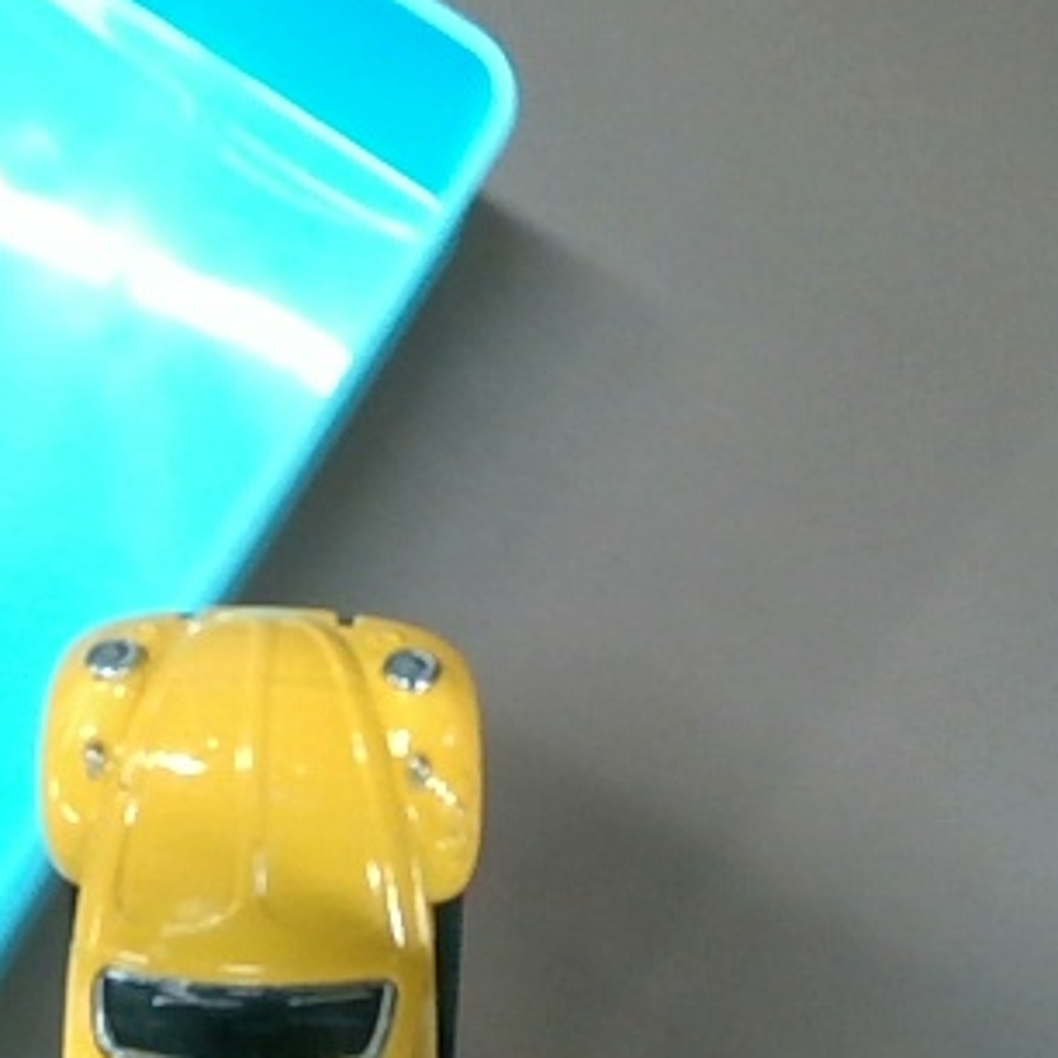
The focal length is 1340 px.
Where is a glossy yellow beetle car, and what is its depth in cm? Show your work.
Position in the image: (261, 776)
Edge pixels: (63, 1047), (437, 1047)
Size in pixels = 437 - 63 = 374 px
Physical size ~ 3.9 cm
Depth = focal length * physical size / size in pixels = 1340 * 3.9 / 374 = 14.0 cm
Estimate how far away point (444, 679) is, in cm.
14.7
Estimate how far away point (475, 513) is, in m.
0.375
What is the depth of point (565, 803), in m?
0.382
